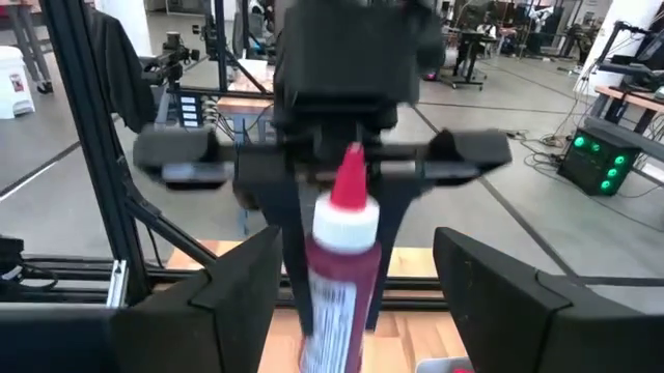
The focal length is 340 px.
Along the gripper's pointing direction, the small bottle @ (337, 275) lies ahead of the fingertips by 1.9 centimetres.
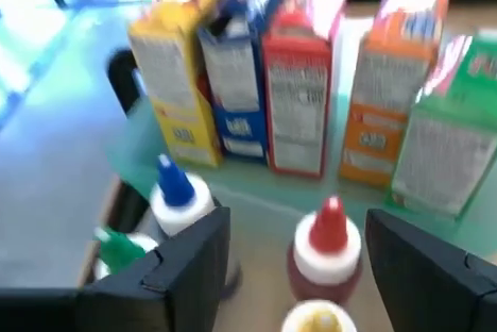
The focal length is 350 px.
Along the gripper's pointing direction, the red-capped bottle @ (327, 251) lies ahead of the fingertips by 1.9 centimetres.
